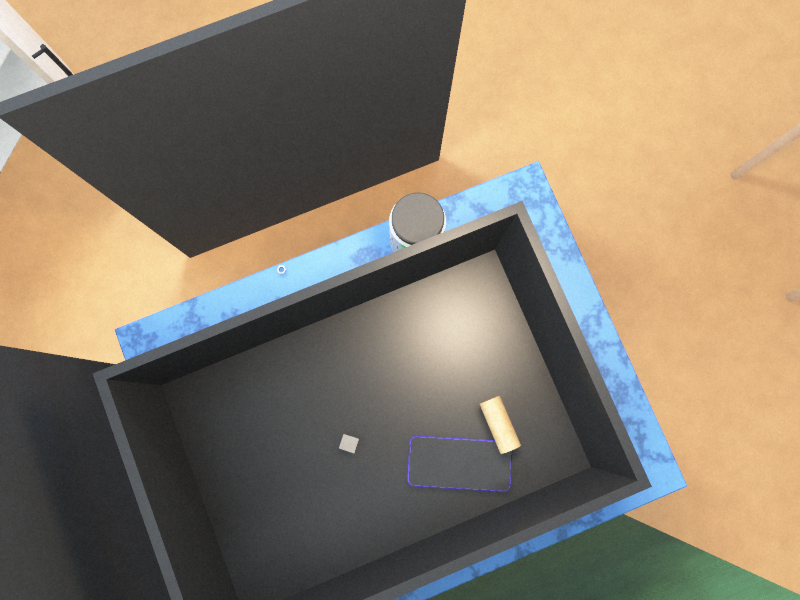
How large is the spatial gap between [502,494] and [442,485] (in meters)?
0.094

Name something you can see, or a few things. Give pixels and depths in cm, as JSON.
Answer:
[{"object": "jar", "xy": [415, 220], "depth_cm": 102.9}, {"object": "block", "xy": [348, 443], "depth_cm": 110.4}]

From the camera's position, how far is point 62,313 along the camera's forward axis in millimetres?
2004

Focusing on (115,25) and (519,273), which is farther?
(115,25)

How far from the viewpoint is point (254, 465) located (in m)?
1.111

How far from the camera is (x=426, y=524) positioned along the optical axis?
3.607ft

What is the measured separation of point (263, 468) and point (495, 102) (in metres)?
1.390

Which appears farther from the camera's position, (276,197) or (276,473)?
(276,197)

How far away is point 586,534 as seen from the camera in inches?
61.77

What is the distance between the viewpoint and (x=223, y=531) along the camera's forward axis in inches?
43.16

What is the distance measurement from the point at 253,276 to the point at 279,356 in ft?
0.450

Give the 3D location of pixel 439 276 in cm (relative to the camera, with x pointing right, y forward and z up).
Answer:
(6.4, 115.8, 3.8)

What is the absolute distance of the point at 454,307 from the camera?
1.150 m

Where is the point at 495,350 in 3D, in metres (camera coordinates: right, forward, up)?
(0.152, 1.140, -0.080)

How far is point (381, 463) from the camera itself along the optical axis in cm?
111.3

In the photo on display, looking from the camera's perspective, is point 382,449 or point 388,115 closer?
point 382,449

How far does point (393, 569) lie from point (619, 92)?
1635mm

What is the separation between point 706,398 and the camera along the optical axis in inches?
77.84
